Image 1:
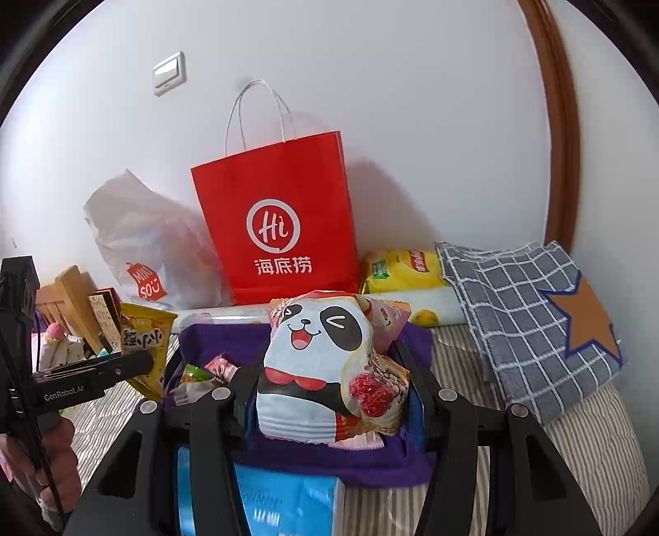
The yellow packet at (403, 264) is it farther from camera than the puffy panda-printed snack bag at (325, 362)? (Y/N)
Y
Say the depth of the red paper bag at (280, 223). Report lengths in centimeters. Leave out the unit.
34.9
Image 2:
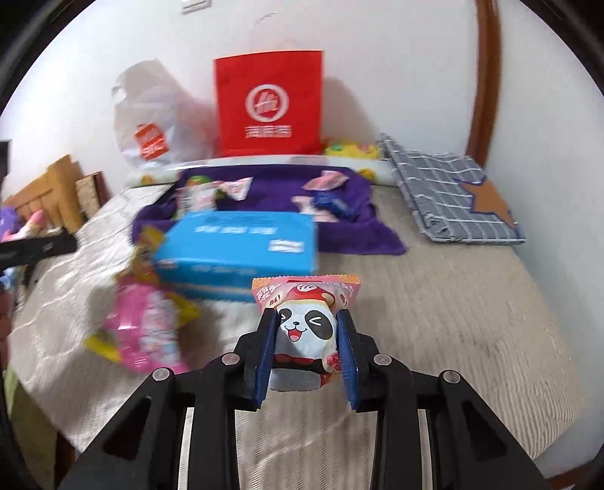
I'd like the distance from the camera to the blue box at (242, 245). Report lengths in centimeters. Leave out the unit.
19.8
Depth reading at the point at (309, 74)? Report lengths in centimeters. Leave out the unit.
34.6
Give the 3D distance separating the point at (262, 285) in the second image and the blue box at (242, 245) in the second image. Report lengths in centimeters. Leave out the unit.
6.9
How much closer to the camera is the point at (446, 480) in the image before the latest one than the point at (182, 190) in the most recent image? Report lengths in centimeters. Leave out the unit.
25.9
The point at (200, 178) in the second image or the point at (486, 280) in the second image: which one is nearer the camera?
point at (486, 280) in the second image
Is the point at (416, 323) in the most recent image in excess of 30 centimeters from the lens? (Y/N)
N
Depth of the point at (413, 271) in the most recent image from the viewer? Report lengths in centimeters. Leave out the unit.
26.3
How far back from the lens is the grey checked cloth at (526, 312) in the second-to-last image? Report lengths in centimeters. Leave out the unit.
28.4
